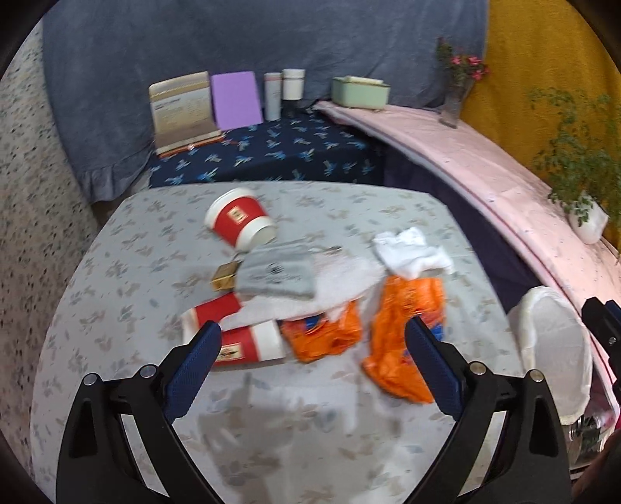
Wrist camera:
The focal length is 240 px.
Work out how far the grey pouch at (278, 275) is from the camera's viewpoint. Report lengths in centimeters. Answer in a sentence. Its depth is about 22.7cm.
Work out how far the white towel at (342, 282) is from the camera's viewpoint. Report lengths in centimeters. Answer in a sentence. Its depth is about 23.6cm.
Work out how far the gold box at (224, 276) is from the camera's viewpoint. Report lengths in centimeters. Answer in a sentence. Its depth is about 22.8cm.
Work out how far the tipped red-and-white paper cup at (241, 223) is from the camera's viewpoint. Report lengths in centimeters. Answer in a sentence. Its depth is about 29.2cm.
Work out how far the floral table at (271, 426) is from the camera's viewpoint. Report lengths in centimeters. Answer in a sentence. Its depth is about 16.7cm.
Work out how far pixel (299, 218) is from the camera's viewpoint. Report lengths in centimeters. Answer in a sentence. Its depth is about 35.6cm.
